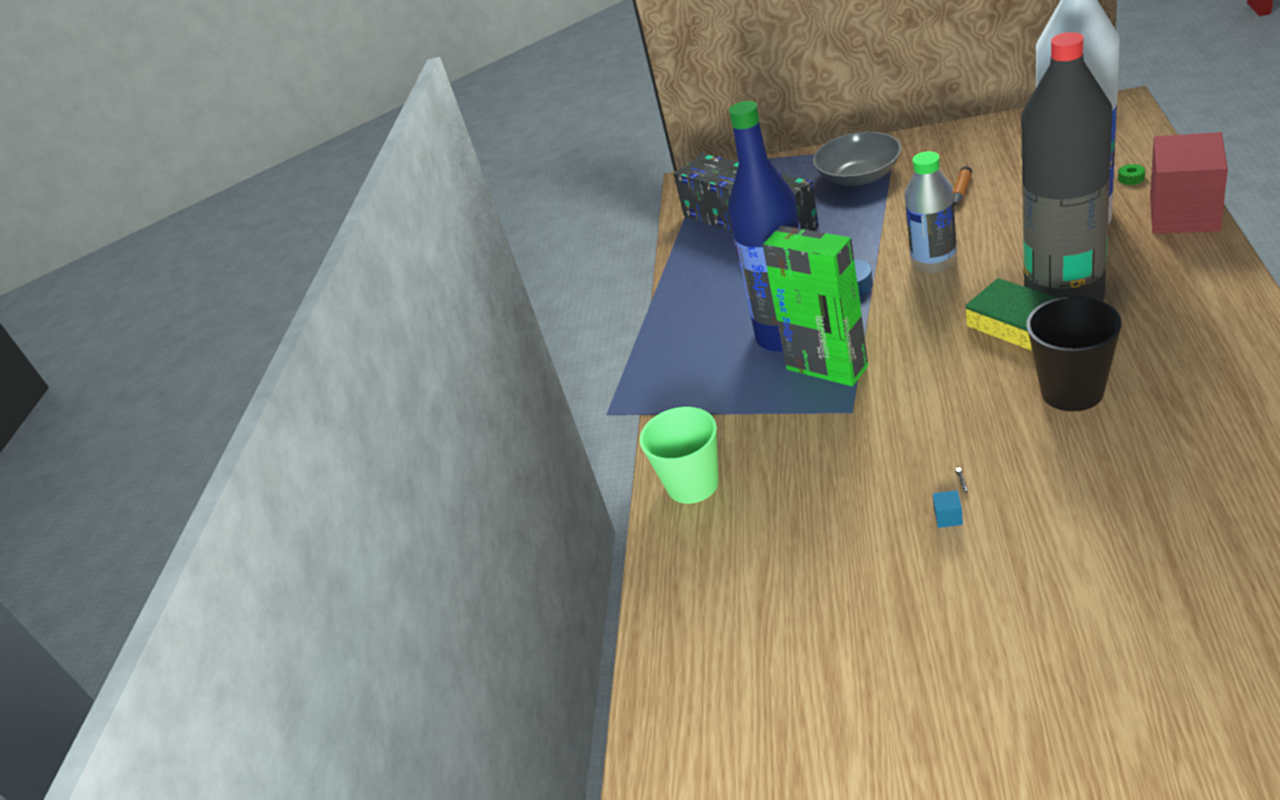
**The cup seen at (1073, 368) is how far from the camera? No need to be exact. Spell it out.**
one thousand seventy-one millimetres

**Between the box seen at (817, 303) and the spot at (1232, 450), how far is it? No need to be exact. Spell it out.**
four hundred twenty-six millimetres

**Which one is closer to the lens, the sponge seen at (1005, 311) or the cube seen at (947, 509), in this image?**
the cube

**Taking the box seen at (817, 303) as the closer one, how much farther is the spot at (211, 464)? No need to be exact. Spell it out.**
one thousand six hundred forty-nine millimetres

